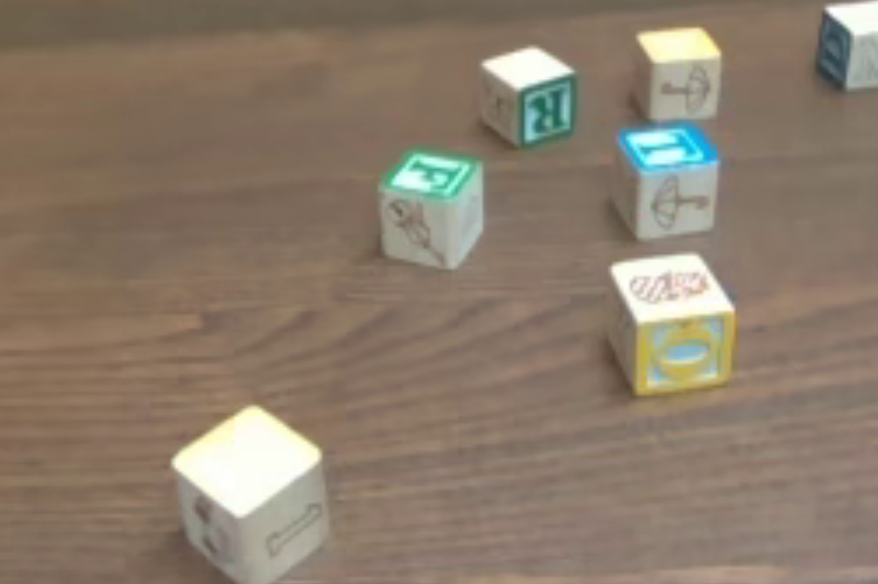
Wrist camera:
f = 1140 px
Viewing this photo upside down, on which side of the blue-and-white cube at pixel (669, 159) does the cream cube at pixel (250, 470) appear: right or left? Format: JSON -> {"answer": "right"}
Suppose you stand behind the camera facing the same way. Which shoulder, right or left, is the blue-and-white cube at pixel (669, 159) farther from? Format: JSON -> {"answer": "left"}
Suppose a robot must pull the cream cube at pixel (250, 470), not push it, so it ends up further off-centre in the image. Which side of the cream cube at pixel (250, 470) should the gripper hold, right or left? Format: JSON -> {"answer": "left"}
